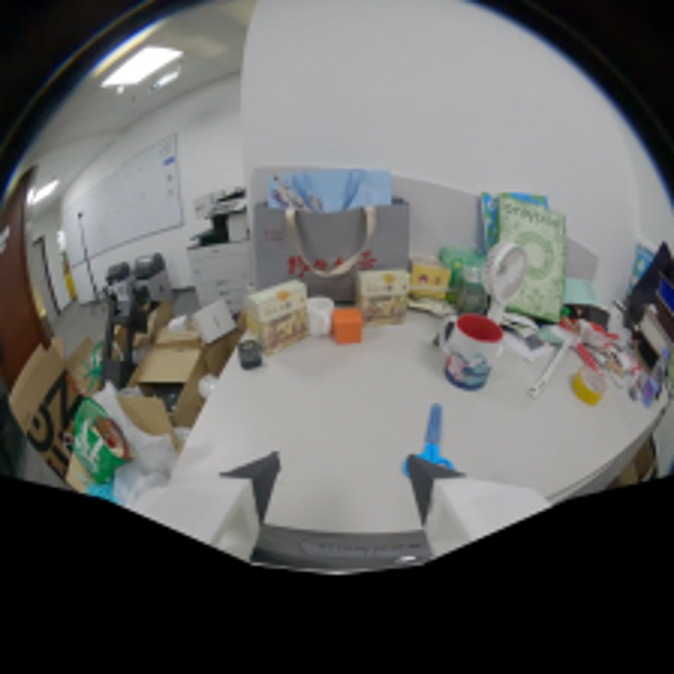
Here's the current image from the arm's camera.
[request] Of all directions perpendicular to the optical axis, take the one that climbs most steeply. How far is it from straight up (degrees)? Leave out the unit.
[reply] 34
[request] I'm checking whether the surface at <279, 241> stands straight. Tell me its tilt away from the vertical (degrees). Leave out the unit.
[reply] 1
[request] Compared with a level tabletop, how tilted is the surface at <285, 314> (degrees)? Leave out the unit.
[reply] 88
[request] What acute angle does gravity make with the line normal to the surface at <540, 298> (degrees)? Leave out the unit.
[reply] 66
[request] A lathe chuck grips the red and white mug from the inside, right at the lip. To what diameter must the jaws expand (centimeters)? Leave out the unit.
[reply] 8
